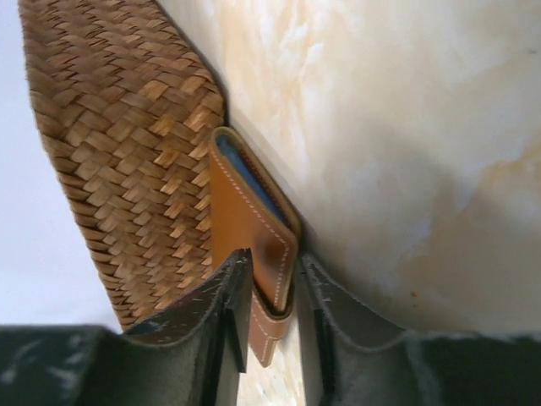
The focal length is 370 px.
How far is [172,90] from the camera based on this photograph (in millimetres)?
168

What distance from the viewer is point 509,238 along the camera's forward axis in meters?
0.07

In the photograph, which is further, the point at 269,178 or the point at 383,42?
the point at 269,178

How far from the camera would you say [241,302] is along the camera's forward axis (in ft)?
0.29

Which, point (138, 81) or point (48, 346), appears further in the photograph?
point (138, 81)

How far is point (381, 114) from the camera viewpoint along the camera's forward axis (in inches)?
3.54

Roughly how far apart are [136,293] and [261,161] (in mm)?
135

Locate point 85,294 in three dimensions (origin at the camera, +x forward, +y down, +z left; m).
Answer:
(0.737, 0.184, 0.369)

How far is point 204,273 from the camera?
0.26 meters

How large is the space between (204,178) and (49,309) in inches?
27.21

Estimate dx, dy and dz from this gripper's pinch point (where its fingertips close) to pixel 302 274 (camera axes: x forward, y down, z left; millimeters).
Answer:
(-36, 1, -9)

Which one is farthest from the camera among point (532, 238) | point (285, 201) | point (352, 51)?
point (285, 201)

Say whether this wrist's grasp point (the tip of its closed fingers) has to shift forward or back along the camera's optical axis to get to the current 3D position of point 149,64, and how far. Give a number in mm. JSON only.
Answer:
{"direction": "forward", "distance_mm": 28}

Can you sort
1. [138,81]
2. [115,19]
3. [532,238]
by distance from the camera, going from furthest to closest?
[115,19], [138,81], [532,238]

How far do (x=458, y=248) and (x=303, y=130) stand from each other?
2.53 inches

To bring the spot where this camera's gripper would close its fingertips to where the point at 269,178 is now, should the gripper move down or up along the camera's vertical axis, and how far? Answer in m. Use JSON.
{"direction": "up", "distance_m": 0.031}

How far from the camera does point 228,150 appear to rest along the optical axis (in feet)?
0.55

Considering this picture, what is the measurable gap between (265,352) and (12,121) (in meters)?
0.47

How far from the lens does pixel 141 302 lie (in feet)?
0.81

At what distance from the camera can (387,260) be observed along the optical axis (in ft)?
0.34

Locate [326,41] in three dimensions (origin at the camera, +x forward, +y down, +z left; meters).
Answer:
(0.102, -0.045, -0.016)

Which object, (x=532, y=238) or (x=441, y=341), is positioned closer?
(x=441, y=341)

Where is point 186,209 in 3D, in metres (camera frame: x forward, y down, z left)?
(0.207, 0.004, 0.047)

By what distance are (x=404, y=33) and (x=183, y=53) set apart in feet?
0.45

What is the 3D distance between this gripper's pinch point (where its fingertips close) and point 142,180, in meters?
0.08

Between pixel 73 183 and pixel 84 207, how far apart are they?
15 mm

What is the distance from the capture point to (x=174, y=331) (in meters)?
0.07
